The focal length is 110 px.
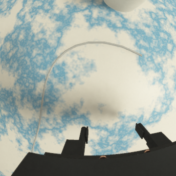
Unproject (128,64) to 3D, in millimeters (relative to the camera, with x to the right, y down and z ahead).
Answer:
(59, -34, 146)

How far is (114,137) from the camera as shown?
0.164m

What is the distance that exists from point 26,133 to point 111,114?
0.163 meters

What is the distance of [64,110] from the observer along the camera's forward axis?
0.525ft

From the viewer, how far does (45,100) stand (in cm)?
15.9

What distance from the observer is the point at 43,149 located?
174mm

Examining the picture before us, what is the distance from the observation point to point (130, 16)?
13.4cm

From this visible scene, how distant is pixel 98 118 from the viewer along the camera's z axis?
0.160m

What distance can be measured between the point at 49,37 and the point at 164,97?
0.702ft

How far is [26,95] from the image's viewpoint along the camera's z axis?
0.159 metres

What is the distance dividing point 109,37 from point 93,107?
0.106 metres

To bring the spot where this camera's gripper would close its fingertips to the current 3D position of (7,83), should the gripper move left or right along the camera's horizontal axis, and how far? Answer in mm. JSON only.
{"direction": "left", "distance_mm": 179}

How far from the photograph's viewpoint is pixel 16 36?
0.146 metres

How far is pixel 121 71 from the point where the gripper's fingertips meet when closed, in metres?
0.081

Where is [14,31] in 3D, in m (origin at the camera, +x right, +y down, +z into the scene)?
(-0.135, -0.101, 0.145)

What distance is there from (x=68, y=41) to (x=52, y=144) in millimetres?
177

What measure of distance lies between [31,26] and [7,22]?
68mm

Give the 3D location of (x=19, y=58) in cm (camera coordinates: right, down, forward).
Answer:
(-11.6, -5.0, 15.1)

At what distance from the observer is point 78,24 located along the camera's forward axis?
14.1 cm

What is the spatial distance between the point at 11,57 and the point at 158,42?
25.3 centimetres
